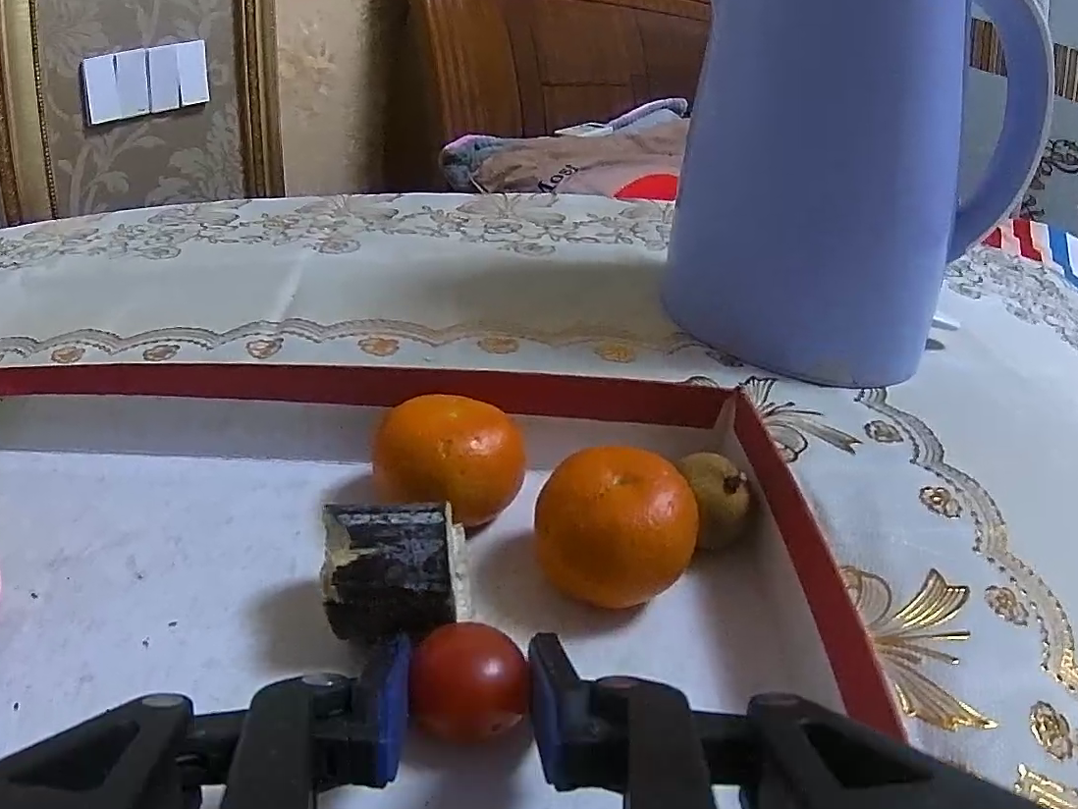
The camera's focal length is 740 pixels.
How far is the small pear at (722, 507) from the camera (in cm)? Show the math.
Real span ≈ 2.7 cm
Edge pixels: (709, 452), (731, 542)
Span in the image = √((731 − 709)² + (542 − 452)²) = 93 px
Distance from the camera = focal length × real span ÷ span in the image = 740 × 2.7 ÷ 93 = 21.5 cm
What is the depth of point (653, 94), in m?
1.435
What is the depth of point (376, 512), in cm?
17.4
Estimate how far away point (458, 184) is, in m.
1.052
